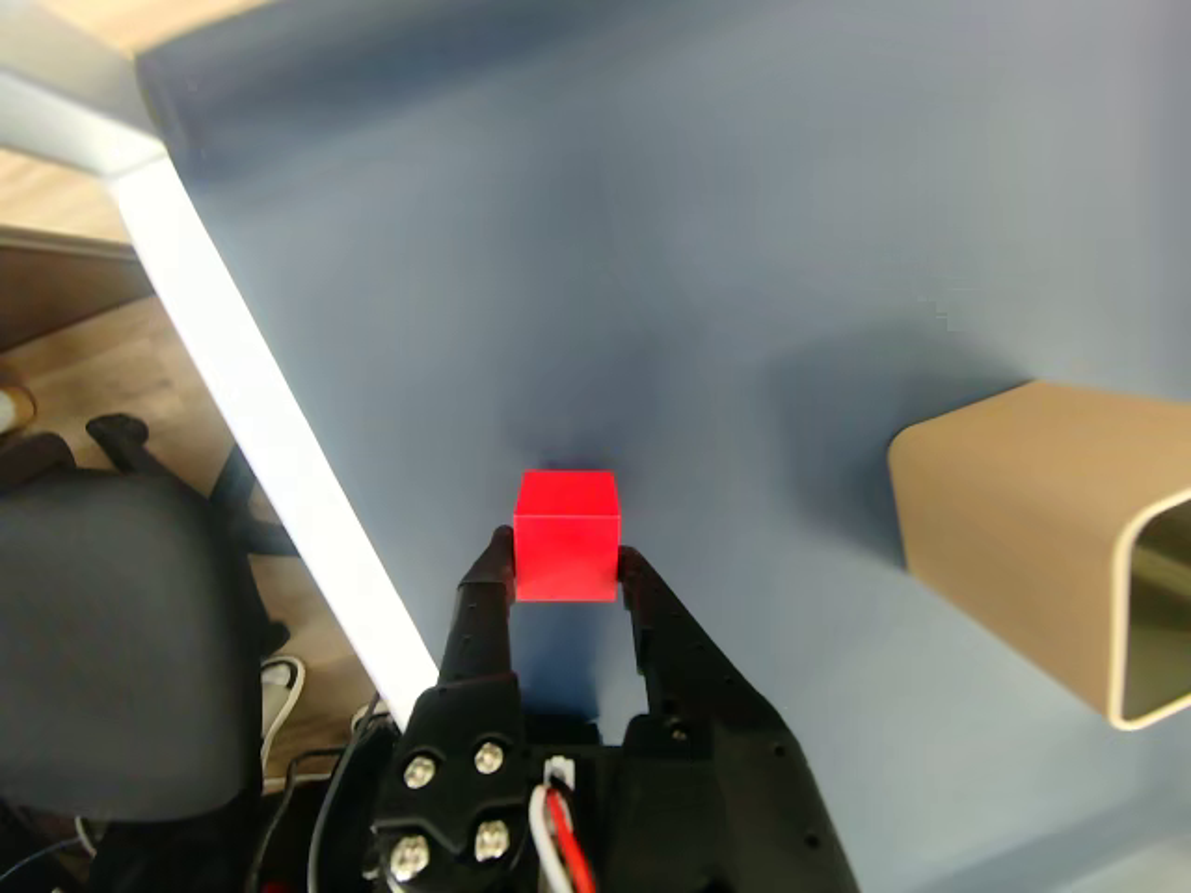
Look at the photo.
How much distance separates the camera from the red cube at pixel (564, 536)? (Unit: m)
0.138

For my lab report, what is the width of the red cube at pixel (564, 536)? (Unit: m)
0.032

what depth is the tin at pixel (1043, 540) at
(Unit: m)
0.129

